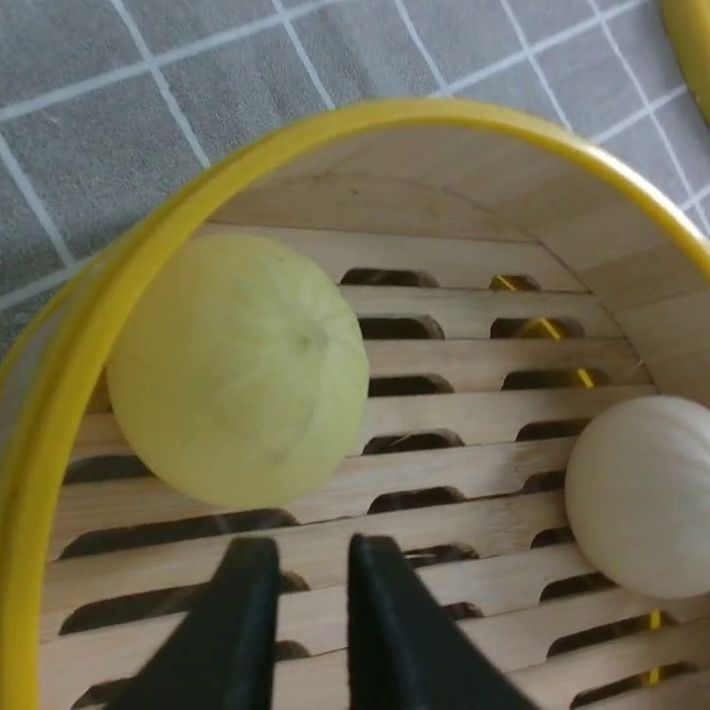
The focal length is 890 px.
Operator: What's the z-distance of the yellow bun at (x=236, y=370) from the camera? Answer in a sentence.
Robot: The distance from the camera to the yellow bun at (x=236, y=370) is 15.1 centimetres.
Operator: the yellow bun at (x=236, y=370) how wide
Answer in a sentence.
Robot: A gripper closing on the yellow bun at (x=236, y=370) needs an opening of about 4.7 centimetres.
